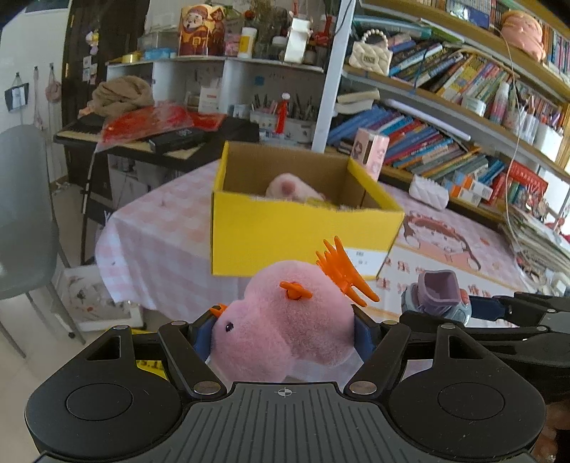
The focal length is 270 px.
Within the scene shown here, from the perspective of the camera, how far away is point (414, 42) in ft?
1.836

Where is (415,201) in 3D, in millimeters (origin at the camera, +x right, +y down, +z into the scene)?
(368, -126, 690)

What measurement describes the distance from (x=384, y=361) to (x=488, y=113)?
0.912m

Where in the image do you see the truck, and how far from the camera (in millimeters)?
[438,295], 174 millimeters

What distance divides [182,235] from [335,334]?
0.323 metres

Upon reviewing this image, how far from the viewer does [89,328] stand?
0.850m

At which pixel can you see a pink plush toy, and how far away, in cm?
[285, 320], 11.4 cm

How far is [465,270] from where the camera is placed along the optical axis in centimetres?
44.4

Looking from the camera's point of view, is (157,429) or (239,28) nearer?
(157,429)

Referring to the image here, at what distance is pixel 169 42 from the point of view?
0.831 metres

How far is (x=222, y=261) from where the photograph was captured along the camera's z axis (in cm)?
31.1

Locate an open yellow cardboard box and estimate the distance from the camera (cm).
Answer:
(303, 232), 30.0 cm

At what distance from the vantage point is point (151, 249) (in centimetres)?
38.4

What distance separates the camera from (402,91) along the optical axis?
2.295ft

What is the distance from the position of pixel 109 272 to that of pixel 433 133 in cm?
95.5

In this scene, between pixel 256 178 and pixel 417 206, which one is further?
pixel 417 206

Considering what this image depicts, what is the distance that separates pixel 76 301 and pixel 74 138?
715 millimetres

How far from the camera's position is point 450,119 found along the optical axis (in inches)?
27.41

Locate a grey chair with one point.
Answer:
(25, 213)

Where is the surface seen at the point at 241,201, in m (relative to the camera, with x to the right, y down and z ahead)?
(-0.046, -0.045, 0.266)

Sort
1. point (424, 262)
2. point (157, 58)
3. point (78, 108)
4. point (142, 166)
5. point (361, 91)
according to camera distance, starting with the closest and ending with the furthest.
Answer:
point (424, 262) → point (361, 91) → point (157, 58) → point (142, 166) → point (78, 108)
